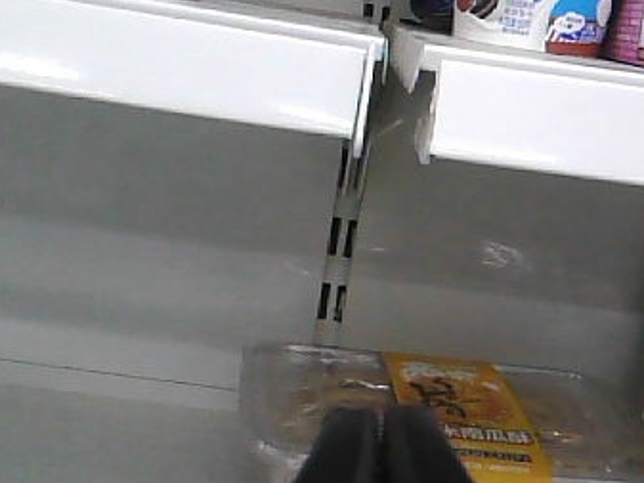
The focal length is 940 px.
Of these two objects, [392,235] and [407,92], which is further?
[392,235]

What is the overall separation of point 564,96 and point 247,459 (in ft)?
1.41

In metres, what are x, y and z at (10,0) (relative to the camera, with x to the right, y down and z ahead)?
(-0.092, -0.072, 0.289)

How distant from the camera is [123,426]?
0.66 meters

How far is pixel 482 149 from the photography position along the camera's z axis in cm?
26.2

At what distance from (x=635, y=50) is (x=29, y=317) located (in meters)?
0.47

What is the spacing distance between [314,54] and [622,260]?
429 millimetres

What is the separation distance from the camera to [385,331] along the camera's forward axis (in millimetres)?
672

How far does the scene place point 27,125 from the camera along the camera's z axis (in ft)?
2.12

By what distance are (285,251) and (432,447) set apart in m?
0.56

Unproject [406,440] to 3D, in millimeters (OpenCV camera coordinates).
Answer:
(9, 22, 104)

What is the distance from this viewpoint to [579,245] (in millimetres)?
652

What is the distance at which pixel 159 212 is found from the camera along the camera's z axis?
25.97 inches

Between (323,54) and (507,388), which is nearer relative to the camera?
(323,54)

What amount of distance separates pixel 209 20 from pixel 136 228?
388mm

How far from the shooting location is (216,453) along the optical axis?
0.64 metres

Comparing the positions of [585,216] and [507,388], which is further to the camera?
[585,216]

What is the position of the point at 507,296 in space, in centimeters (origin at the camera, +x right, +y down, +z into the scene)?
(13.2, 4.0, 66.2)

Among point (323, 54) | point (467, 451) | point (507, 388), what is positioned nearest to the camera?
point (323, 54)

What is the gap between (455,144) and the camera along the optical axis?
0.26 metres

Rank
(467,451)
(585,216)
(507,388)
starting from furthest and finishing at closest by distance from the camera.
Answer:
(585,216) → (507,388) → (467,451)

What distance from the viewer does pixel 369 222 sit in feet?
2.15

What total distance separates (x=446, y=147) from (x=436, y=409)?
288 millimetres
